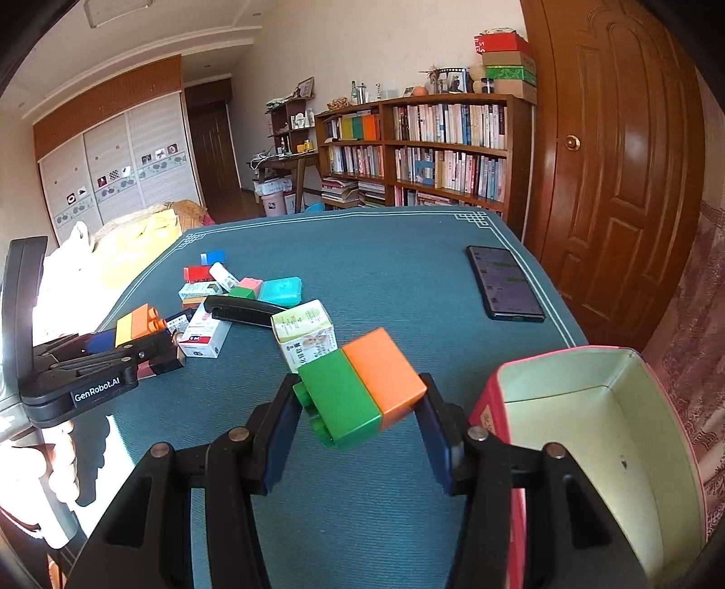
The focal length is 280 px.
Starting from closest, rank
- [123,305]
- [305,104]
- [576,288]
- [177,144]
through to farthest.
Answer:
1. [123,305]
2. [576,288]
3. [305,104]
4. [177,144]

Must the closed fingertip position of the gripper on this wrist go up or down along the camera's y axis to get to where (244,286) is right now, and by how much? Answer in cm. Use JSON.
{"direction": "up", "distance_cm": 6.6}

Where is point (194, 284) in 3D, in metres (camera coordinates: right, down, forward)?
(-0.243, -0.038, 0.366)

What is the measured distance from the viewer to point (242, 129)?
3815 millimetres

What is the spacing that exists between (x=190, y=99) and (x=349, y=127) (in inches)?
153.78

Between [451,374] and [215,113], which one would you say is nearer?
[451,374]

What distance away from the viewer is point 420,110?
1.188 m

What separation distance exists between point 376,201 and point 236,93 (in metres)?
4.178

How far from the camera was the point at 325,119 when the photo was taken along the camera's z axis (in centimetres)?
182.5

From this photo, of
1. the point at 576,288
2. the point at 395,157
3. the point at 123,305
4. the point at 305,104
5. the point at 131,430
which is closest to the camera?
the point at 131,430

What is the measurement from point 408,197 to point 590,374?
1.567 metres

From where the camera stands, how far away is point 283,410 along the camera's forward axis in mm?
87

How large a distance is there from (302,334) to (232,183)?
5.556 meters

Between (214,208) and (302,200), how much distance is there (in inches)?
97.91

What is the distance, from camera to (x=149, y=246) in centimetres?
103.7

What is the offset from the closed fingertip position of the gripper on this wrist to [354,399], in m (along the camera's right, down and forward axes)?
(-0.002, -0.005, -0.036)

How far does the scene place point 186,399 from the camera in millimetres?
239

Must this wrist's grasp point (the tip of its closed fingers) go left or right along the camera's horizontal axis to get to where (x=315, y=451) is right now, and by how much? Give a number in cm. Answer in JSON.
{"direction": "left", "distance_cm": 3.4}

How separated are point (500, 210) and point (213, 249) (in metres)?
1.159

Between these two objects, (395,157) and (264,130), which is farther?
(264,130)

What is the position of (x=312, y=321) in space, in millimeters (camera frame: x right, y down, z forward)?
(-40, 10, 253)

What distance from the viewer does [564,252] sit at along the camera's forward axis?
41.11 inches

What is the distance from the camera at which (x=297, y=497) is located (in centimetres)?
16.8

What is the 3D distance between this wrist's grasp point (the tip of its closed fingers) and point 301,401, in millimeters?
40

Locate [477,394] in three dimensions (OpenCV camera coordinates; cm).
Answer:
(10.6, 7.4, 22.0)

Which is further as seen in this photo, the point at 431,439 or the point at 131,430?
the point at 131,430

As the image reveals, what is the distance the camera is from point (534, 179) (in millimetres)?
1023
